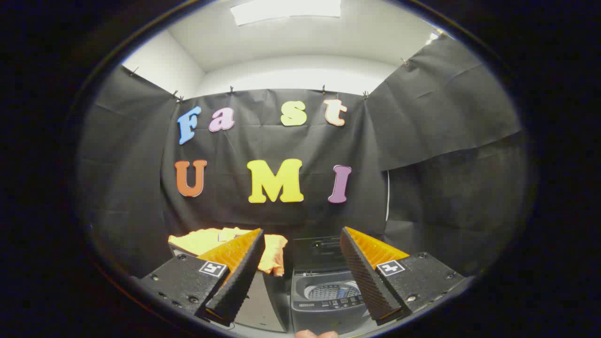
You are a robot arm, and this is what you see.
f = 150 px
What's the depth of the point at (292, 173) in this frame, in m? Digits only.
0.985
please estimate depth for the point at (208, 124)
Give it in m. Digits only.
0.953
i need the depth for the point at (334, 145)
Give it in m. Digits only.
1.034
